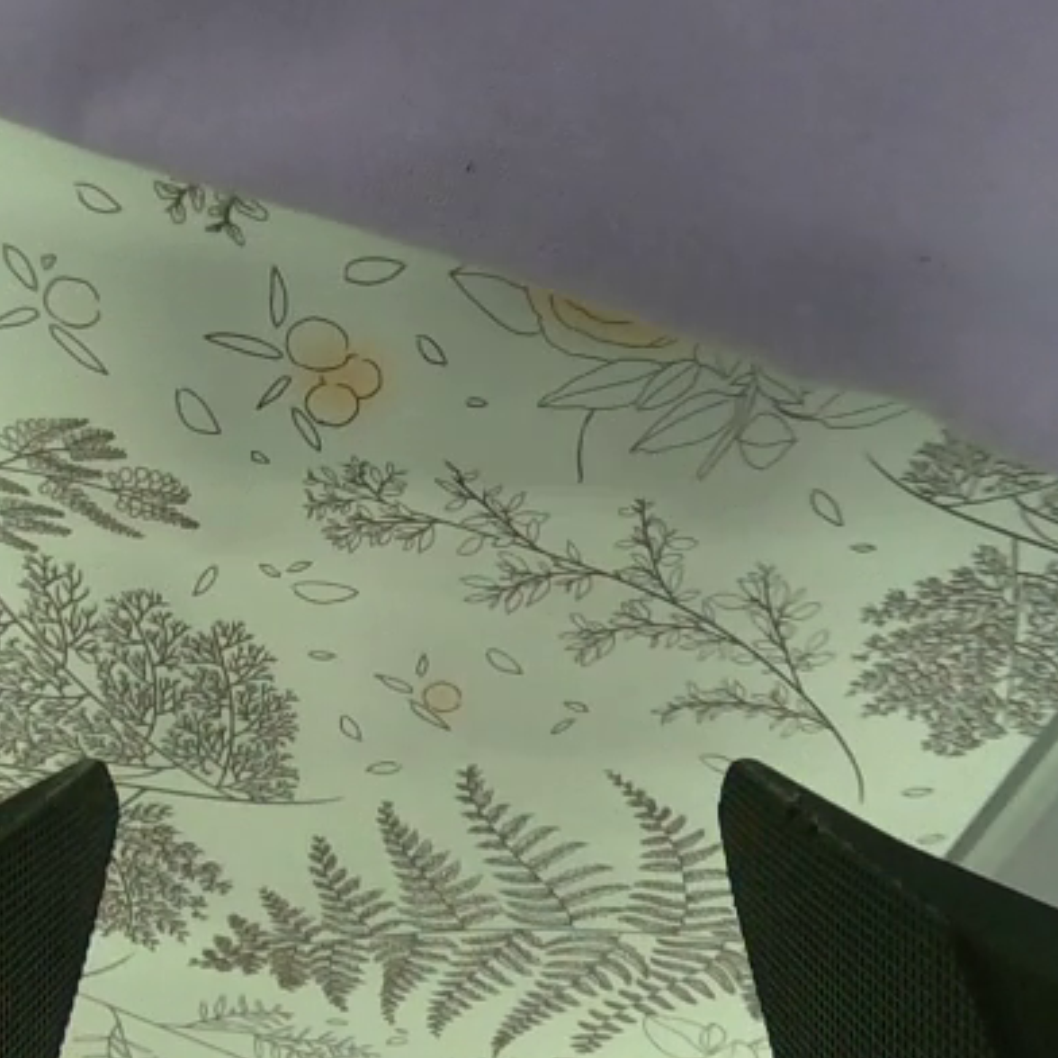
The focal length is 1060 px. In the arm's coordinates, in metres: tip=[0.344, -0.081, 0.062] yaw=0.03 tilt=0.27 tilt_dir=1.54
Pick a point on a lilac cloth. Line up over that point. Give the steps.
Lilac cloth: pixel (997, 203)
Where the gripper would land: (413, 597)
Gap right in the picture ≈ 0.077 m
Gap up in the picture ≈ 0.071 m
Picture right, in the arm's axes = (cos(yaw), sin(yaw)) = (cos(0.03), sin(0.03)) = (1.000, 0.030)
Picture up, in the arm's axes = (-sin(yaw), cos(yaw)) = (-0.030, 1.000)
Move = gap right × picture right + gap up × picture up = 0.077 × (1.000, 0.030) + 0.071 × (-0.030, 1.000) = (0.075, 0.073) m
New position = tip + move = (0.344, -0.081) + (0.075, 0.073) = (0.419, -0.008) m
Distance to move = √(0.075² + 0.073²) = 0.105 m
Lined up already (within 0.02 m)? 0.105 ≥ 0.02, so no
